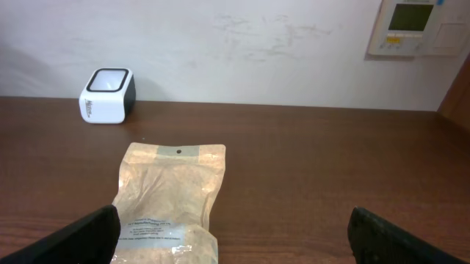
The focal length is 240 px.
How big is the gap between the gripper tips and the beige pouch @ (170,175) (centimeters)? A rough figure will do. -> 25
